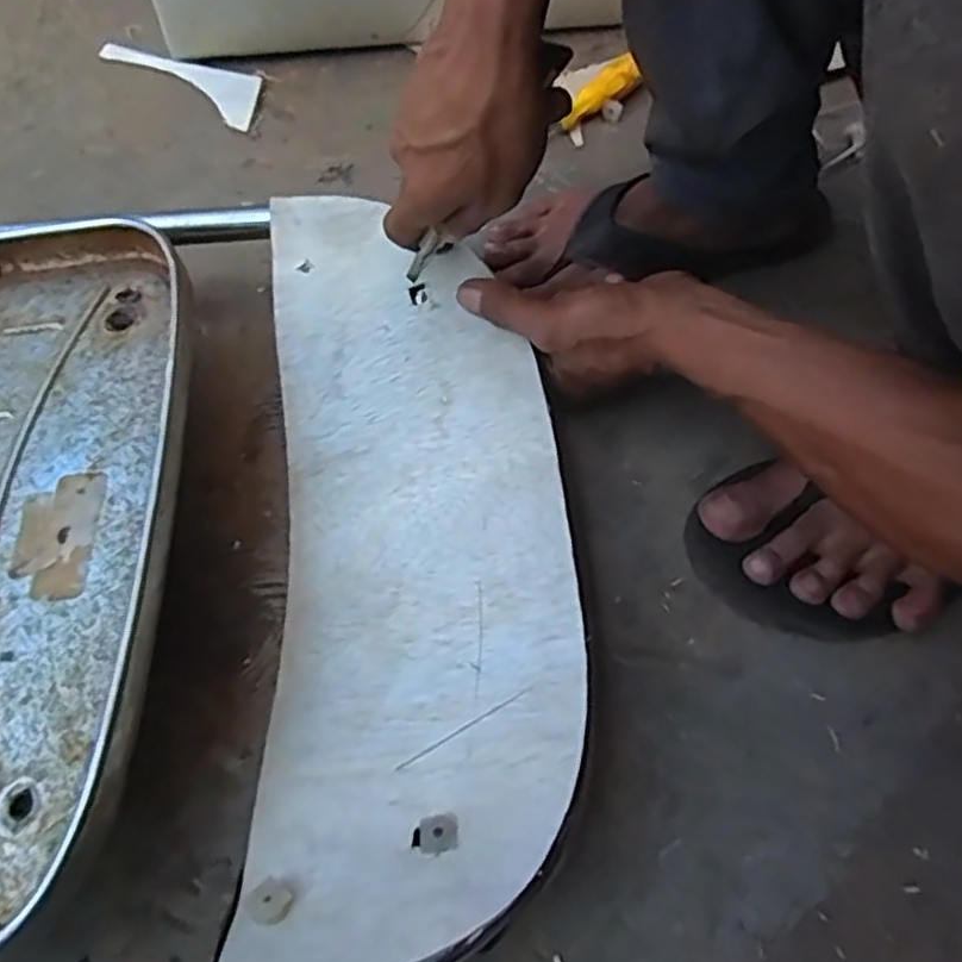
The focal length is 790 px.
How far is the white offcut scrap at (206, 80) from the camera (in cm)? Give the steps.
Edge pixels: (98, 55), (262, 91)
True size: about 14.8 cm
Size in pixels = sqrt((262 - 98)^2 + (91 - 55)^2) = 168 px
Distance = focal length * true size / size in pixels = 790 * 14.8 / 168 = 69.6 cm
